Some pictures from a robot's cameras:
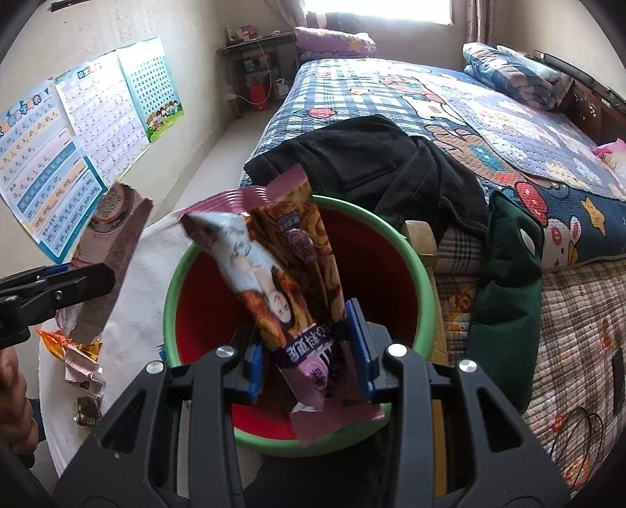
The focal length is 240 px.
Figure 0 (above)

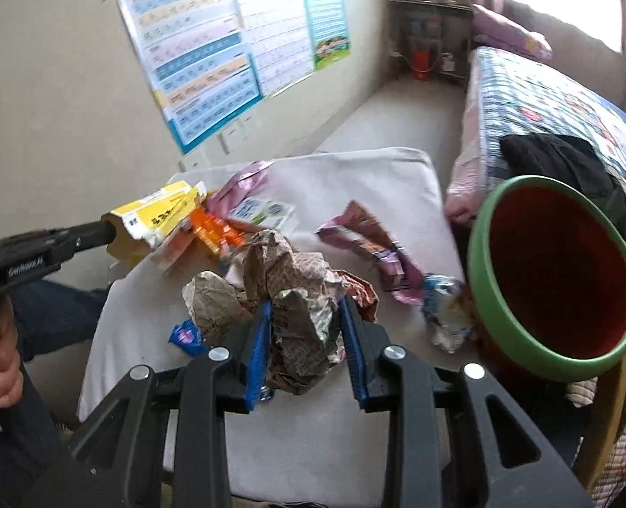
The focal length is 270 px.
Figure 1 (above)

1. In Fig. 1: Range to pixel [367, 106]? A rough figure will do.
152 centimetres
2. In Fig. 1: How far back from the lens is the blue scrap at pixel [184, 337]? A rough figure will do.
30 centimetres
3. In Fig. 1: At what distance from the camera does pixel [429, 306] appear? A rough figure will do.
27 centimetres
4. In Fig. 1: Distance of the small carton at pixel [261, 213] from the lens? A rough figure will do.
36 centimetres
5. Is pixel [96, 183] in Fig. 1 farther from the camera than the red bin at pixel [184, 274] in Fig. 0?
Yes
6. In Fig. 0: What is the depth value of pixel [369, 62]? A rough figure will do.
121 centimetres
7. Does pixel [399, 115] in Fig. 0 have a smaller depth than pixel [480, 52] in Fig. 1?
Yes
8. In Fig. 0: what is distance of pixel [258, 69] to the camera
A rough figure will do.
177 centimetres
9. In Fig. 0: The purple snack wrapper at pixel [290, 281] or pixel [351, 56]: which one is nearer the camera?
The purple snack wrapper at pixel [290, 281]
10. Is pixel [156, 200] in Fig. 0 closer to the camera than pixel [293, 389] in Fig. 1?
No
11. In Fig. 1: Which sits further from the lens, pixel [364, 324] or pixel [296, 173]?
Pixel [296, 173]
